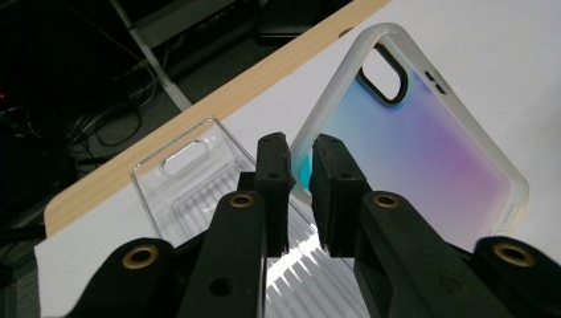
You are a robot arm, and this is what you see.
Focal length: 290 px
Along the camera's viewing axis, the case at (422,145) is 12.1 centimeters out.
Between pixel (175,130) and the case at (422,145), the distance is 38.9 centimeters.
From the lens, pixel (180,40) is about 197.6 centimeters away.
